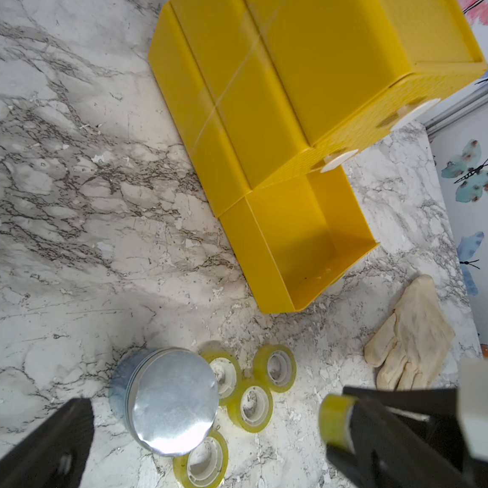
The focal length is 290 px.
how far r the fingers from the yellow-green tape roll at (273,364)

25.0 centimetres.

Is the foil-lidded jar within a radius of 20 centimetres around the gripper fingertips? Write 1 for yes and 0 for no.

1

